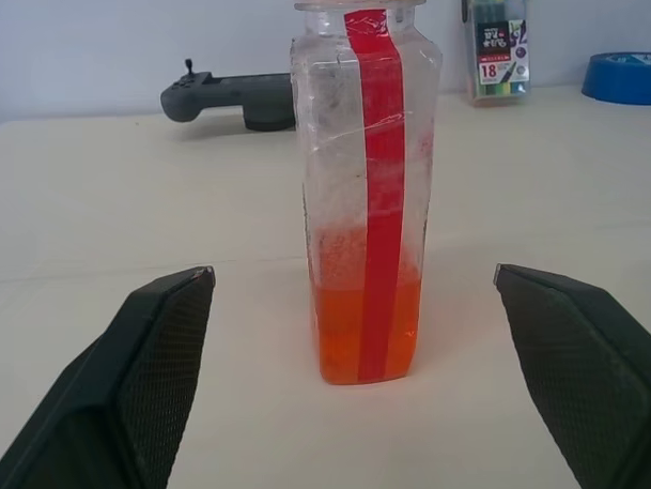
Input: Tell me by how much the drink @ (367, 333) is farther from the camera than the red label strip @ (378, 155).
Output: about 3 centimeters
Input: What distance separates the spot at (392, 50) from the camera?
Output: about 12 centimeters
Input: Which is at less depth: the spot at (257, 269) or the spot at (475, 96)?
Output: the spot at (257, 269)
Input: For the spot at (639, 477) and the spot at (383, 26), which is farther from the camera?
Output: the spot at (383, 26)
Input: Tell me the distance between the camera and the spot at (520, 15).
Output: about 50 centimeters
